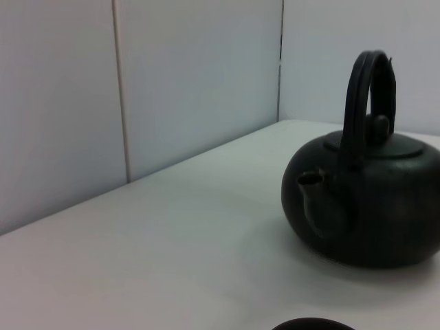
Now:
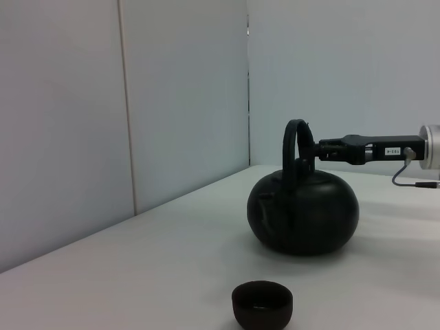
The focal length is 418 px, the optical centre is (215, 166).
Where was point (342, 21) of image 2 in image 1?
out of view
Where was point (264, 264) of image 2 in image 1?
[307, 277]
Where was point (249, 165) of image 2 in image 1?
[278, 120]
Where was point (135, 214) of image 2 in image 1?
[128, 180]
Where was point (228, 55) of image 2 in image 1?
out of view
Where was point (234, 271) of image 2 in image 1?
[261, 289]
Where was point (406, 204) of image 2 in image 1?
out of view
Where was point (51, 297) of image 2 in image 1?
out of view
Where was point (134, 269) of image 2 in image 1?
[109, 274]
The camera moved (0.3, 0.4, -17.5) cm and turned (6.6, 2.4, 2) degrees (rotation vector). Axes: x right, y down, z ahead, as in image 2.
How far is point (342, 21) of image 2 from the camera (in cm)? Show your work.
Match in image 1: out of view, so can't triangulate
Depth ≈ 83.4 cm
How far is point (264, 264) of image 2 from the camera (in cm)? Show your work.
Match in image 1: (307, 277)
Lens distortion: small
Corrected for the turn = (307, 277) rotated by (-6.6, -2.4, -2) degrees = (297, 326)
Shift in y = 326 − 264 = 62 px
Pixels from centre = 326 − 166 = 160 px
Depth = (focal length × move down − pixels from centre × move ahead) ÷ shift = (418 × 0.4 − 160 × (-17.5)) ÷ 62 = (167.2 − (-2800)) ÷ 62 = 2967.2 ÷ 62 = 47.9 cm
